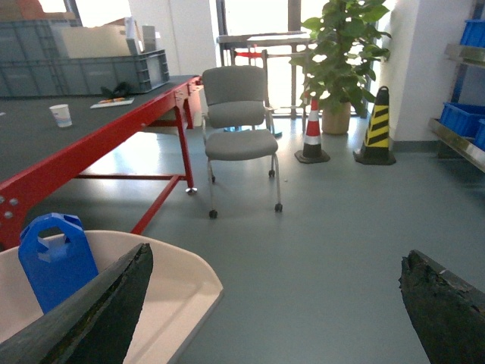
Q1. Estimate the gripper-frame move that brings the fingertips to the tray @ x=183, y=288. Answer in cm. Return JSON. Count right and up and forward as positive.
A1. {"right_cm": -6.9, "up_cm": -14.7, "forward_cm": 11.5}

